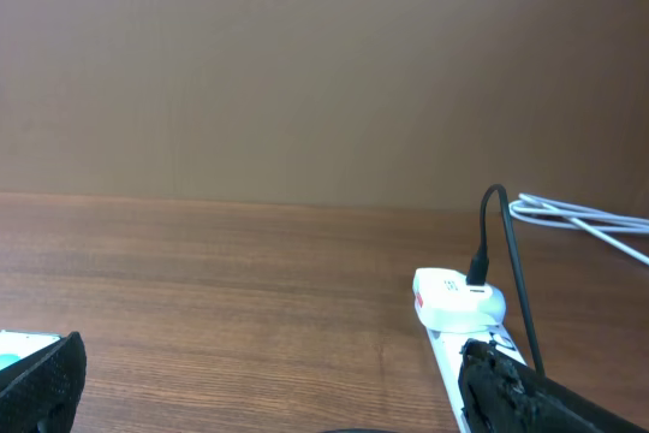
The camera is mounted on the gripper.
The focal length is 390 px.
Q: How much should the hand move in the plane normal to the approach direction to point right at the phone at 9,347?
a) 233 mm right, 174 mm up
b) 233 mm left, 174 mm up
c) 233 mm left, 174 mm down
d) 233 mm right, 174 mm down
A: c)
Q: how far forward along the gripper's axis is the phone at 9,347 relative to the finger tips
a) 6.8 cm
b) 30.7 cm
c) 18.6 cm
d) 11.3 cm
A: c)
